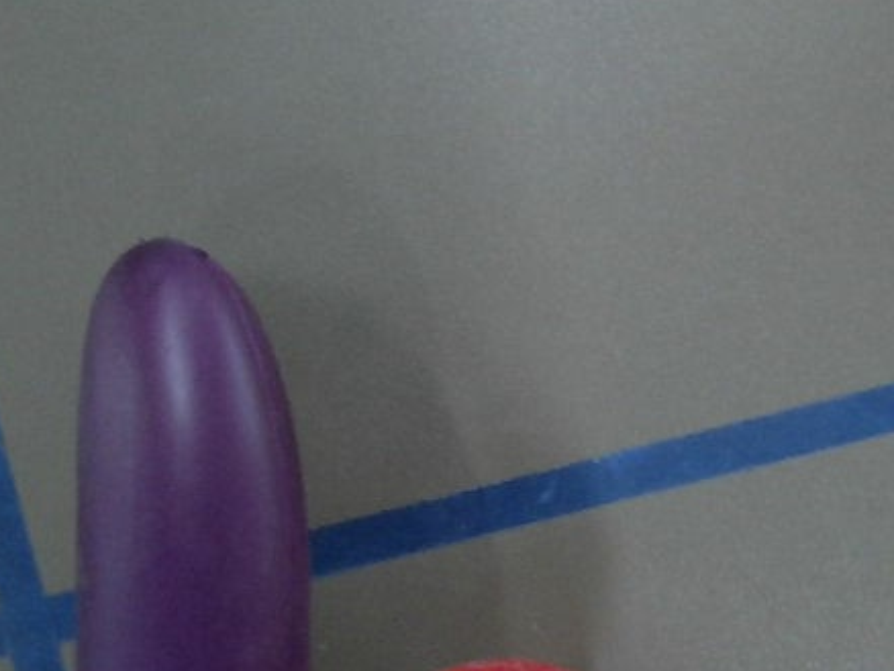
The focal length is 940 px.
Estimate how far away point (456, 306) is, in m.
0.193
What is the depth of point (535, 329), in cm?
19.3
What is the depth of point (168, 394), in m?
0.161
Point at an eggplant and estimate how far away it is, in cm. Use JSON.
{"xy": [190, 523], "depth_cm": 15.8}
